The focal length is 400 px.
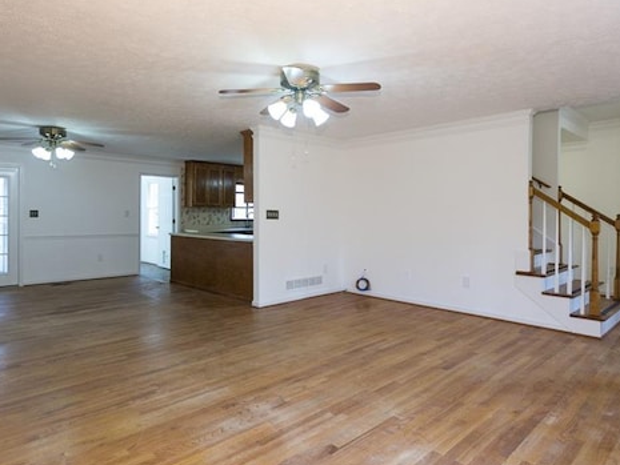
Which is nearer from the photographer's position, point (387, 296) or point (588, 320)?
point (588, 320)

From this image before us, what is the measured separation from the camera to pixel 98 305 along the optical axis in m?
5.15

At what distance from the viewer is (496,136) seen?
4.82m

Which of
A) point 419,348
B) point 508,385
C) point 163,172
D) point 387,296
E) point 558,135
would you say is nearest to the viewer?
point 508,385

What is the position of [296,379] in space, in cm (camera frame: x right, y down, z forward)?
(-11, 110, 303)

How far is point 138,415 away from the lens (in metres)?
2.41

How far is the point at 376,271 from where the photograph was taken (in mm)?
6074

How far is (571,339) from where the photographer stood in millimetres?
4191

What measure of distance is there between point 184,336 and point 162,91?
2387 millimetres

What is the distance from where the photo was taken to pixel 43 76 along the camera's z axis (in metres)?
3.06

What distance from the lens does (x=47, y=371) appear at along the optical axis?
3000mm

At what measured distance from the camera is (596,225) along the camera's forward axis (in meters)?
4.25

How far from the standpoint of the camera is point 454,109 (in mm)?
4450

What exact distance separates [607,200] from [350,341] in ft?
15.6

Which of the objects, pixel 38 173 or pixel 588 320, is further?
pixel 38 173

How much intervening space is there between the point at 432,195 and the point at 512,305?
5.33 ft

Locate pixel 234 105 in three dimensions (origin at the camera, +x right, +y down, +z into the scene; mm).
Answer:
(-802, -1325, 4078)

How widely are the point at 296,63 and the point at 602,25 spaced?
6.13ft

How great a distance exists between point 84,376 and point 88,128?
3.48 m

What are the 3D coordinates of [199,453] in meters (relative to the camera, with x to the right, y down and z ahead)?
(-0.58, 1.15, 2.06)

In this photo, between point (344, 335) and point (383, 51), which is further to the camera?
point (344, 335)

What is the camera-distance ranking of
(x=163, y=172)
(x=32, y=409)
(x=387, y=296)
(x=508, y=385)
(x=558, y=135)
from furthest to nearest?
1. (x=163, y=172)
2. (x=387, y=296)
3. (x=558, y=135)
4. (x=508, y=385)
5. (x=32, y=409)

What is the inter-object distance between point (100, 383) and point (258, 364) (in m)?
1.19
